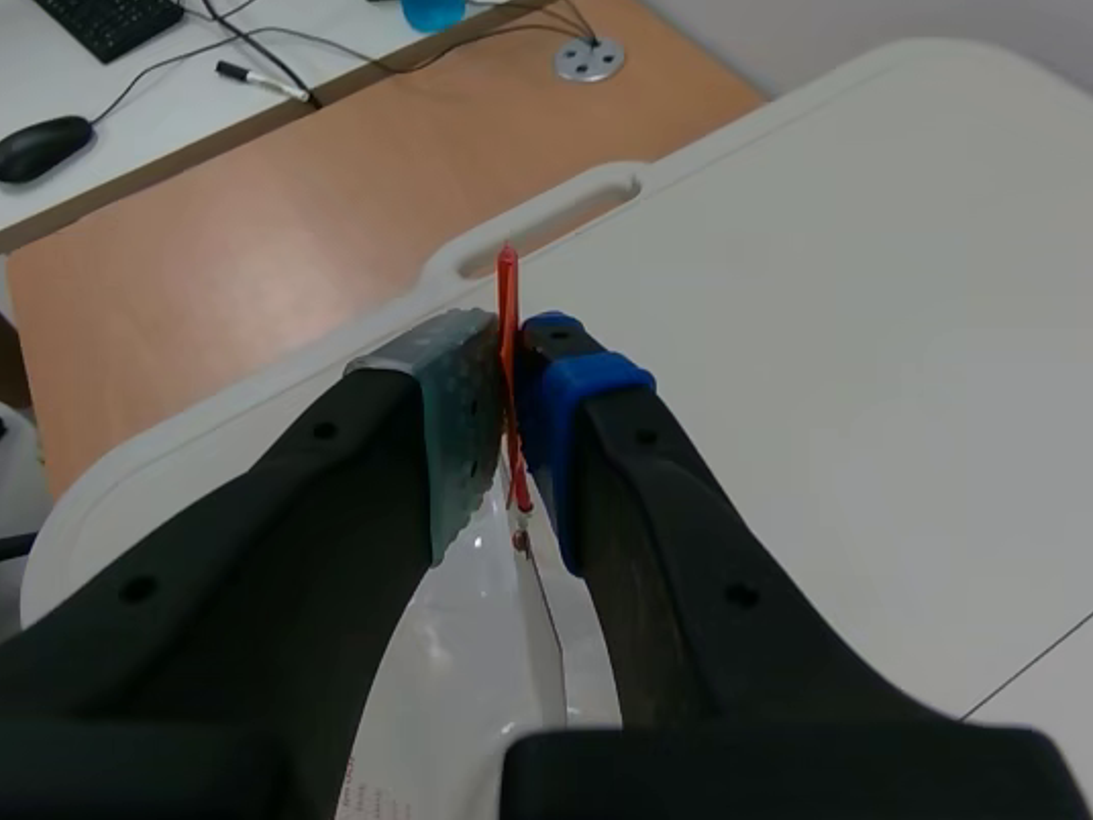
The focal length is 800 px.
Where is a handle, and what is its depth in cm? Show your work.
Position in the image: (537, 219)
Endpoints: (418, 286), (642, 166)
Size in the image = √((642 − 418)² + (286 − 166)²) = 254 px
Actual size ≈ 13.6 cm
Depth = focal length × actual size ÷ size in the image = 800 × 13.6 ÷ 254 = 42.8 cm
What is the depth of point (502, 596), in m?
0.31
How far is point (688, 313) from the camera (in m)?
0.37
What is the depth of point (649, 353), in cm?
36.3
